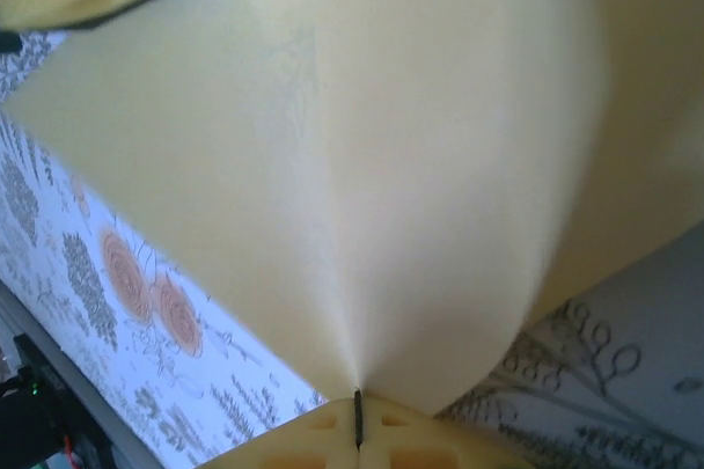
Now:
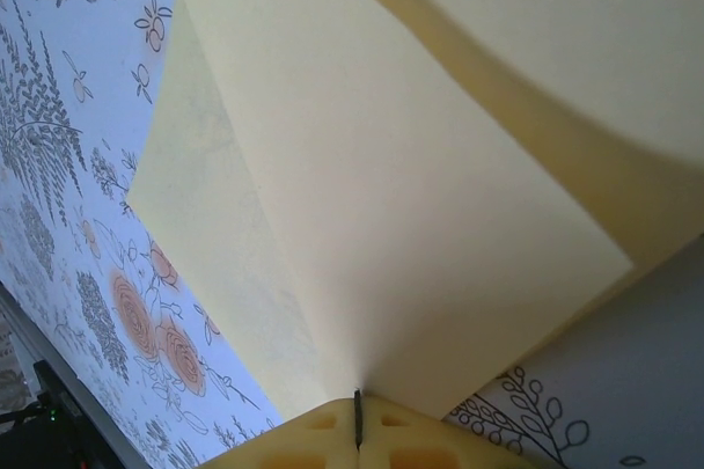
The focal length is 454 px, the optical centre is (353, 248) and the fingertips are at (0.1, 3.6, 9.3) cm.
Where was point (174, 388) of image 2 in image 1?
[167, 351]
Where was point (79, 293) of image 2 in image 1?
[65, 257]
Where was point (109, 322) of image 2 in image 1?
[97, 286]
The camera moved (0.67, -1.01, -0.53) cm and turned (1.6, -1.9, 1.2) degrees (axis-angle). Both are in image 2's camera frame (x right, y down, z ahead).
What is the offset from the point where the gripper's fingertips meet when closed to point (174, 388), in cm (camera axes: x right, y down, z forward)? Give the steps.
Same point in image 1: (167, 351)
Lens distortion: small
With the camera's turn undone = (167, 351) rotated by (-1.6, 1.9, -1.2) degrees = (185, 367)
Disparity in y = 367 - 388 = -21 px
Pixels from centre = 367 - 248 = 119 px
Depth = (focal length * move down - pixels from centre * move ahead) / disparity = (454 * (-1.01) - 119 * (-0.53)) / (-21) = (-458.54 - (-63.07)) / (-21) = -395.47 / (-21) = 18.8 cm
Right of the camera = (x - centre x) * depth / focal length = (174 - 353) * 18.8 / 454 = -7.4 cm
Down from the camera = (y - centre y) * depth / focal length = (388 - 248) * 18.8 / 454 = 5.8 cm
Offset = (right, down, depth) - fingertips = (-7.4, 5.8, 18.8) - (0.1, 3.6, 9.3) = (-7.5, 2.2, 9.5) cm
Between the fingers? no
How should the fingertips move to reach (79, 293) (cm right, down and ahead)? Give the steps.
Same point in image 1: (65, 257)
Lens distortion: small
With the camera's turn undone = (65, 257) rotated by (-1.6, 1.9, -1.2) degrees = (86, 275)
Disparity in y = 275 - 293 = -18 px
Pixels from centre = 275 - 248 = 27 px
Depth = (focal length * move down - pixels from centre * move ahead) / disparity = (454 * (-1.01) - 27 * (-0.53)) / (-18) = (-458.54 - (-14.31)) / (-18) = -444.23 / (-18) = 24.7 cm
Right of the camera: about -15.1 cm
Down from the camera: about 2.5 cm
Offset = (right, down, depth) - fingertips = (-15.1, 2.5, 24.7) - (0.1, 3.6, 9.3) = (-15.2, -1.1, 15.4) cm
Between the fingers? no
